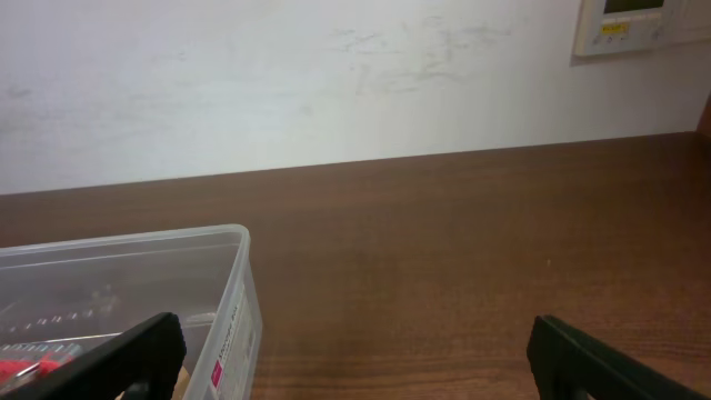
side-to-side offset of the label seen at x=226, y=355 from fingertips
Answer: The arm's lateral step to align the jaws with the label seen at x=226, y=355 is 7.3 centimeters left.
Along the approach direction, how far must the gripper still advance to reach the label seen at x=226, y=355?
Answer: Counting only the direction the gripper points, the label seen at x=226, y=355 is ahead of the jaw tips by 7.8 centimeters.
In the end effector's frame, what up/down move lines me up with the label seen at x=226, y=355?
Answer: The TCP, moving up or down in the gripper frame to center on the label seen at x=226, y=355, needs to go 9.6 centimeters down.
